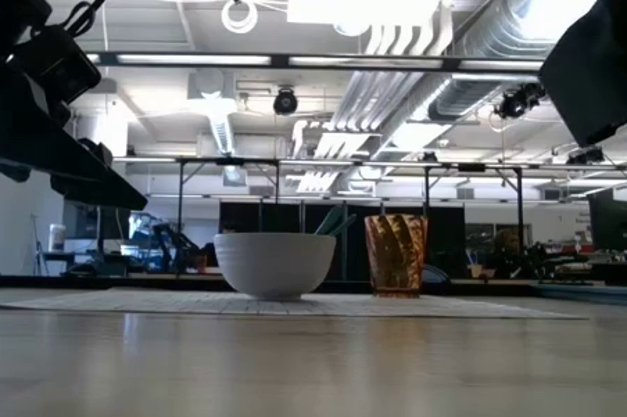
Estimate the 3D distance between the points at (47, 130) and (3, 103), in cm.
2.9
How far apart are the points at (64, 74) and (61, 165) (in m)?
0.106
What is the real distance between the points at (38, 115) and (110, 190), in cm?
10.2
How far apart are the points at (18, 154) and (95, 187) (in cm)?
10.3
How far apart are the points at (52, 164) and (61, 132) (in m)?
0.022
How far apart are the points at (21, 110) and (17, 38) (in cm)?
12.6
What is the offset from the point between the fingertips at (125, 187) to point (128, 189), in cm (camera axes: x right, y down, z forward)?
-1.0, -0.3, 4.3
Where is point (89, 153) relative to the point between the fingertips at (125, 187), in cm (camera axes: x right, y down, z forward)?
-1.1, -1.9, -4.3
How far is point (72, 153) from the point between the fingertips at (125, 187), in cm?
5.3
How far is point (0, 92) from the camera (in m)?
0.276
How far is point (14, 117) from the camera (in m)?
0.294
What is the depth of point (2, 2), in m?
0.355
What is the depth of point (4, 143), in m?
0.286
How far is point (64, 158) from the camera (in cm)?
29.2
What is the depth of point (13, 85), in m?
0.280
